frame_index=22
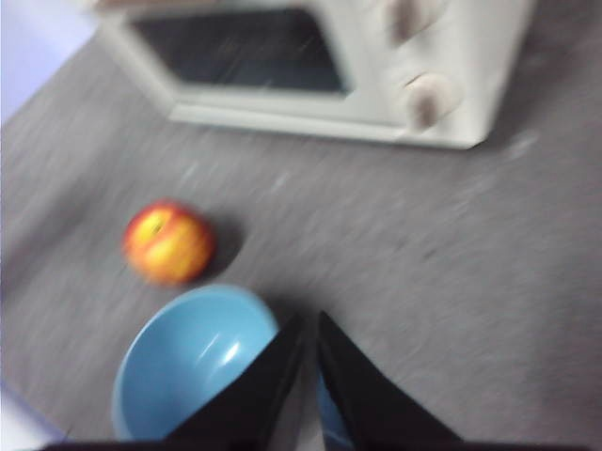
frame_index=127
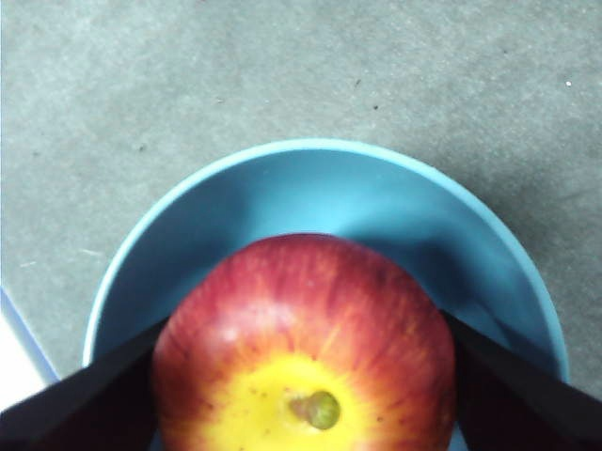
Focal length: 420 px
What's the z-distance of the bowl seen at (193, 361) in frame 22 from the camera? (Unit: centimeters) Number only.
32.8
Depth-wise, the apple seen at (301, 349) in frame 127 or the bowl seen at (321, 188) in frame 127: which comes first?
apple
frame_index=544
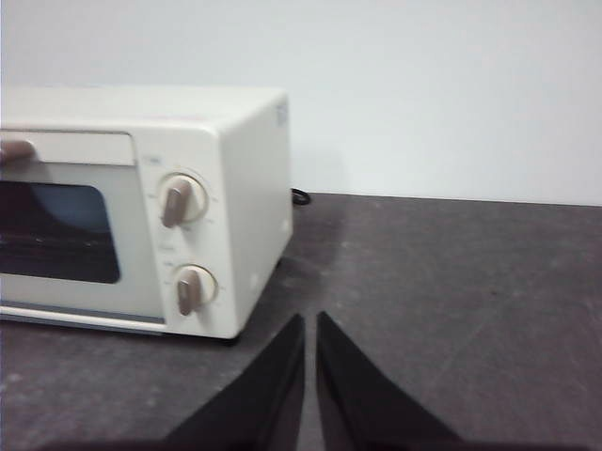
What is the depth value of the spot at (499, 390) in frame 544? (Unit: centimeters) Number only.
33.8
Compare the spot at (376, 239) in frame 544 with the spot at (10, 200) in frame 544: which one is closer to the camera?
spot at (10, 200) in frame 544
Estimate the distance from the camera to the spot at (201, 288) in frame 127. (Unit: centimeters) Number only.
9.0
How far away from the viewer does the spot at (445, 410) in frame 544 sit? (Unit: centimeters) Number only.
32.0
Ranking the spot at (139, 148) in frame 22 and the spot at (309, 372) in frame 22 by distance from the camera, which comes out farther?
spot at (139, 148) in frame 22
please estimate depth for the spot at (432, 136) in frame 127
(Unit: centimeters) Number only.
16.1
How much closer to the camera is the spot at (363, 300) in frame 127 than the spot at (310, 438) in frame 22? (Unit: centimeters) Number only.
20.0
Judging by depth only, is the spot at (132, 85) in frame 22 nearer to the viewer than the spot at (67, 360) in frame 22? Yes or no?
No
